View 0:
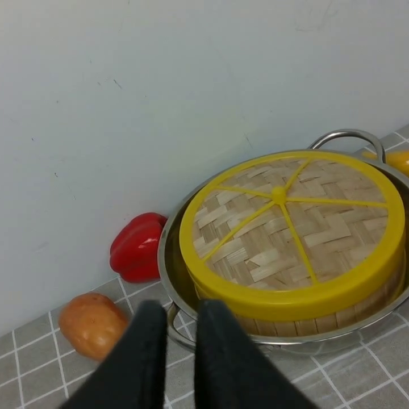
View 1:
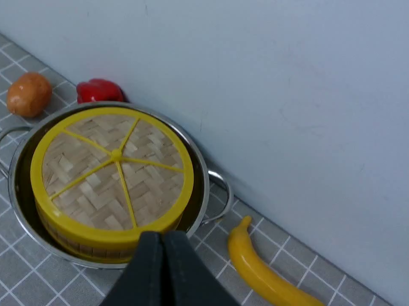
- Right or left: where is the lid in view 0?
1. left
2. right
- 2
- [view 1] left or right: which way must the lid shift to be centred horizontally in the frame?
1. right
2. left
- 1
